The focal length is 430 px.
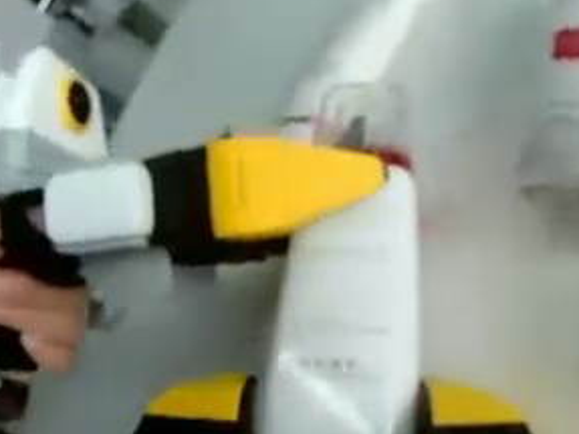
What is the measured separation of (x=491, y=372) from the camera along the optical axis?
0.12m

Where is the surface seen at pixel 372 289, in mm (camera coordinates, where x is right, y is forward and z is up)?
(20, 102, -18)

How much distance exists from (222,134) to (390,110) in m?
0.21

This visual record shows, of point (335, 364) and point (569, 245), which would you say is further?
point (569, 245)

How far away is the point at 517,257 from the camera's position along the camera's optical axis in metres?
0.13

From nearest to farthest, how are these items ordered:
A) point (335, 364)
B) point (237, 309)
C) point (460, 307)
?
point (335, 364), point (460, 307), point (237, 309)

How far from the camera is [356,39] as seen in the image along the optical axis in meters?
0.21

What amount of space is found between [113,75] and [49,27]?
883 millimetres

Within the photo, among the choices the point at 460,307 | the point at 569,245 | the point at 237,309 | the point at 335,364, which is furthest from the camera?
the point at 237,309

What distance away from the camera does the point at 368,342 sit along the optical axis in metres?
0.10

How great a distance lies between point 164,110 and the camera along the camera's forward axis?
0.49 meters

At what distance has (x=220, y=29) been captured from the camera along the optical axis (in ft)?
1.62

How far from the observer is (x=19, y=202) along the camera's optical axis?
111mm

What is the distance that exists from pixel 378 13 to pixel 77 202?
19.7cm

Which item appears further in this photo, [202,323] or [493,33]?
[202,323]

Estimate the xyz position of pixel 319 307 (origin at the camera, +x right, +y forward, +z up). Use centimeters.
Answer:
(0.7, 10.2, -2.2)

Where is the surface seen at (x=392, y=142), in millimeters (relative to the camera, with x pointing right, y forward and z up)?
(34, 137, 24)

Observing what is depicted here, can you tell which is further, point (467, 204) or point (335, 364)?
point (467, 204)

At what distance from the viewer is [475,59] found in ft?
0.59

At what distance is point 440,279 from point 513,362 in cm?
4.2

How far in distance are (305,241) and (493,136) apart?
0.313 ft

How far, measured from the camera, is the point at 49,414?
0.38 meters

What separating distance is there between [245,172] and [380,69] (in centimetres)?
15.1
